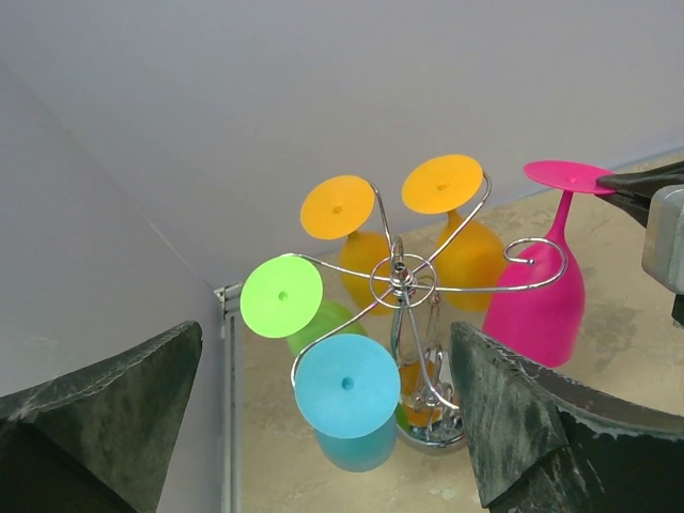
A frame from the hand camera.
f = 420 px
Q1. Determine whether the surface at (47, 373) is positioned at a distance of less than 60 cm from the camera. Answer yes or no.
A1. yes

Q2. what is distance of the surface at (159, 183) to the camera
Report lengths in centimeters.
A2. approximately 64.4 cm

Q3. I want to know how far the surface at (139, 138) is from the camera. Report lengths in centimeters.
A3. approximately 58.3 cm

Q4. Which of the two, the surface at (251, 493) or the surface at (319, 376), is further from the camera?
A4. the surface at (251, 493)

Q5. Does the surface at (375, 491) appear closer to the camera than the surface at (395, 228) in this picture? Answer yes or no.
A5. yes

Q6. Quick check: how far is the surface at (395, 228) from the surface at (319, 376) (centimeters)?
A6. approximately 53.6 cm

